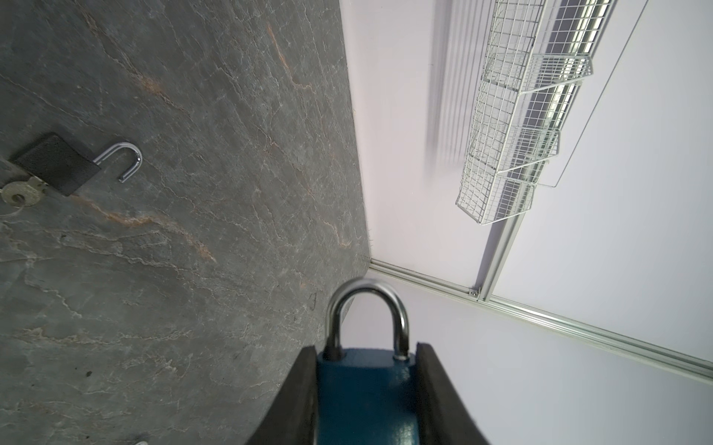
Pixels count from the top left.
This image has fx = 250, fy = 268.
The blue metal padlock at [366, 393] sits 0.09 m from the camera.
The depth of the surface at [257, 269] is 0.39 m.
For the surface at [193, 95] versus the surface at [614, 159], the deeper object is the surface at [614, 159].
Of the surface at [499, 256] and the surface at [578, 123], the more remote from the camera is the surface at [499, 256].
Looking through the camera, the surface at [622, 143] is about 0.43 m away.
